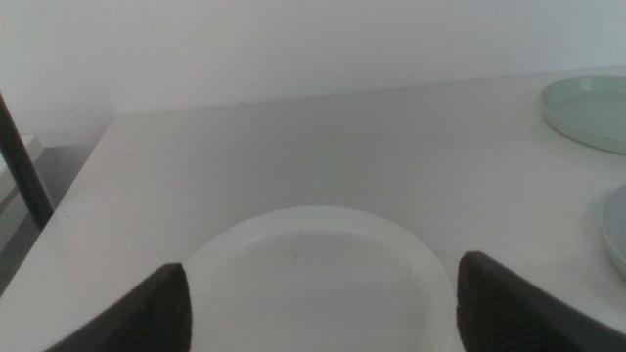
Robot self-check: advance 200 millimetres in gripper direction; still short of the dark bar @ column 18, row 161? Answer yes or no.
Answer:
yes
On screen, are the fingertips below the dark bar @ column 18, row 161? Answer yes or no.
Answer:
yes
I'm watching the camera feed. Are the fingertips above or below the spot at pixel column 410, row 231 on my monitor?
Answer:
below
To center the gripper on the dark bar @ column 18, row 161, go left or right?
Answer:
left
